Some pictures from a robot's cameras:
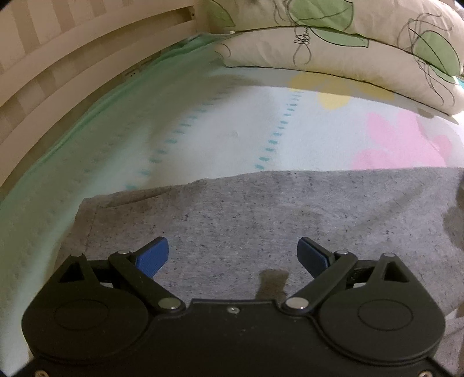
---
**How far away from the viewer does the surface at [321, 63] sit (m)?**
roughly 0.385 m

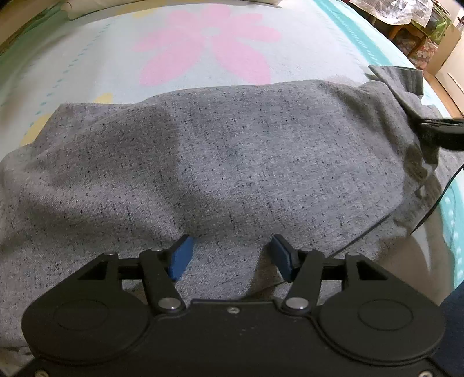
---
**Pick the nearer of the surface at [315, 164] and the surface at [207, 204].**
the surface at [207, 204]

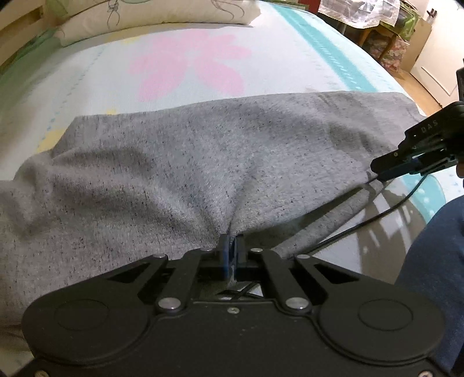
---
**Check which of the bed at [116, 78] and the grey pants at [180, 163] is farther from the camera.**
the bed

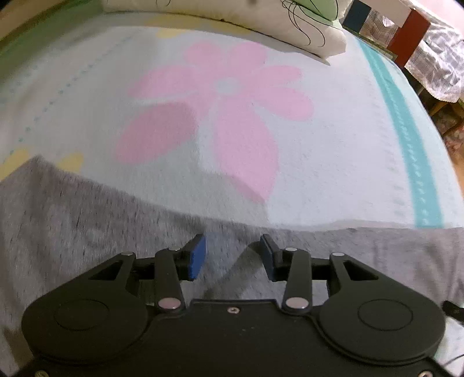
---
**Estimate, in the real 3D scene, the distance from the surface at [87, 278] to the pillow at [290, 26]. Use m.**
roughly 0.520 m

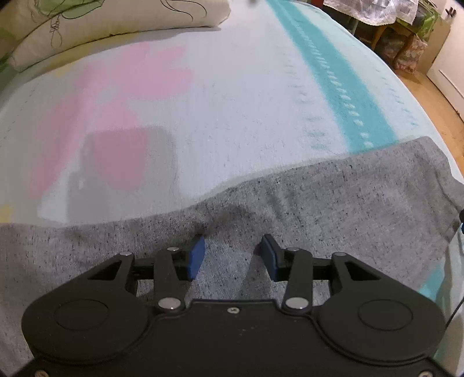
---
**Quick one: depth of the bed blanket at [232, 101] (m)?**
roughly 0.251 m

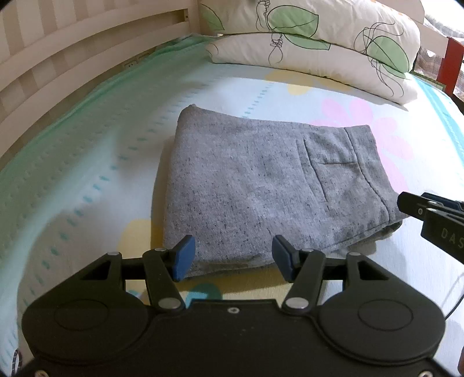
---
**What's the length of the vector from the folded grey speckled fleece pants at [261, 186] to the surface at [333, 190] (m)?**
roughly 0.079 m

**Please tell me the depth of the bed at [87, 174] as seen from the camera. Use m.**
roughly 0.272 m

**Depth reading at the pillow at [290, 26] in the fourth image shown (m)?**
roughly 0.351 m

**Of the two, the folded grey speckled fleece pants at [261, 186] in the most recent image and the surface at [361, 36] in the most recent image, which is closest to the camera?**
the folded grey speckled fleece pants at [261, 186] in the most recent image

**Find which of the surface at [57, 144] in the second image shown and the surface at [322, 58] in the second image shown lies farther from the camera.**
the surface at [322, 58] in the second image shown

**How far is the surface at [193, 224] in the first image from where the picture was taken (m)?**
roughly 0.202 m

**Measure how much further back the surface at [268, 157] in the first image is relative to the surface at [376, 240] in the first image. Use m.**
roughly 0.083 m

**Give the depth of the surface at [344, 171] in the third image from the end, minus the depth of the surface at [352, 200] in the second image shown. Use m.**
0.079 m

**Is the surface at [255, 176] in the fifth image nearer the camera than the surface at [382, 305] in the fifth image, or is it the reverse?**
the surface at [382, 305] in the fifth image

